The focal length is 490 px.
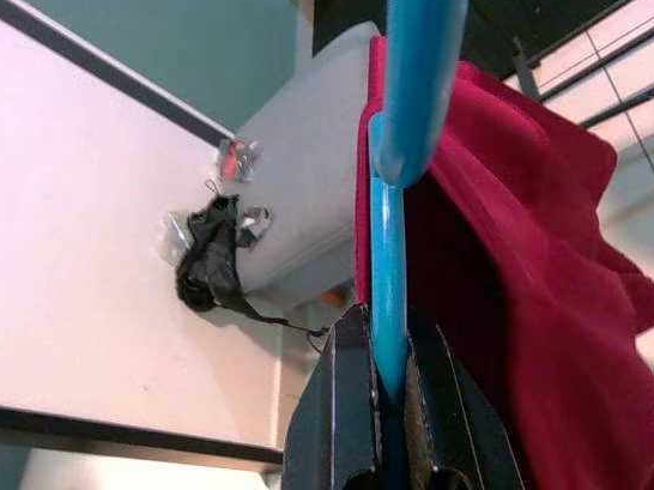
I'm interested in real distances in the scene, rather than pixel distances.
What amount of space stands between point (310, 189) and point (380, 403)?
33.61 inches

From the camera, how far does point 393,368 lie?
0.081m

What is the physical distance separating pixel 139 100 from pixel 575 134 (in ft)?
4.067

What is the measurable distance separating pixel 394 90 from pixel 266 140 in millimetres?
1120

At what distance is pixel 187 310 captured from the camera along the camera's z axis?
3.668ft

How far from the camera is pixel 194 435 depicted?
1.018m

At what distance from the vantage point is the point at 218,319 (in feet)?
3.836

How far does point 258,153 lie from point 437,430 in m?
1.122

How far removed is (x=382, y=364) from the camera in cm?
8.2

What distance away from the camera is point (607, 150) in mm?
241

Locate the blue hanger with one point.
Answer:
(387,284)

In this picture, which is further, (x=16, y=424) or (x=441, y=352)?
(x=16, y=424)

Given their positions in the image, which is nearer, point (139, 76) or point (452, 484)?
point (452, 484)

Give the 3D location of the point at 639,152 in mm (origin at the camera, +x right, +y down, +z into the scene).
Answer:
(569, -169, 859)

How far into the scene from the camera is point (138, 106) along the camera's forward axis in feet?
4.082

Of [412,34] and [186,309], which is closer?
[412,34]

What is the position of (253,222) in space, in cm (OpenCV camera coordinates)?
(-15.3, -4.8, 100.6)

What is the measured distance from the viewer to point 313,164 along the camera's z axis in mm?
951
